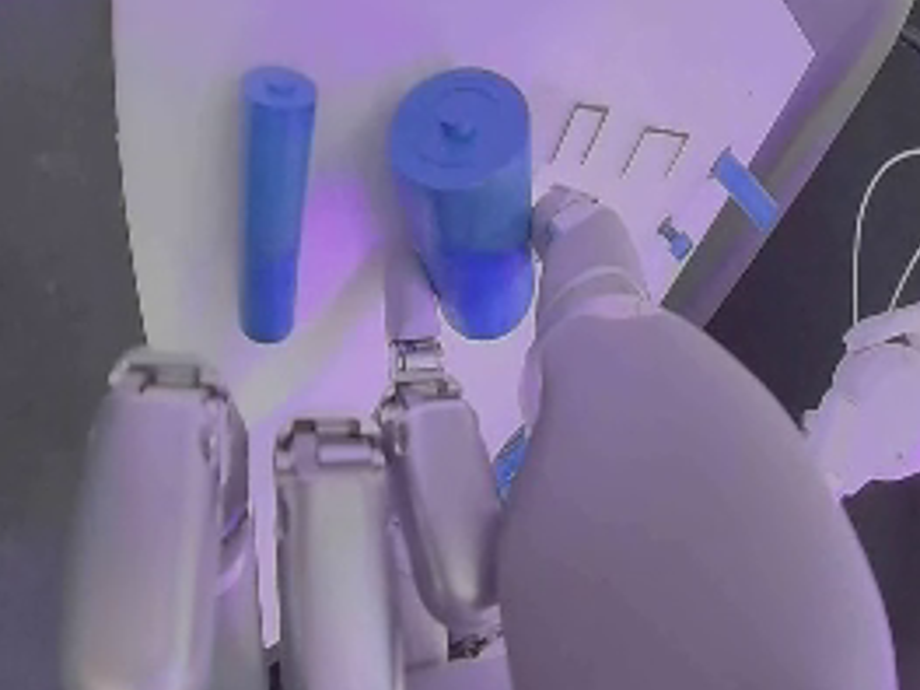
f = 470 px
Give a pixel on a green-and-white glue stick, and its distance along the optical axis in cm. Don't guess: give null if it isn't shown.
null
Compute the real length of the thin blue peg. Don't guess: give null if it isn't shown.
4.9 cm.
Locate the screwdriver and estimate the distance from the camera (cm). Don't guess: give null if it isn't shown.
null
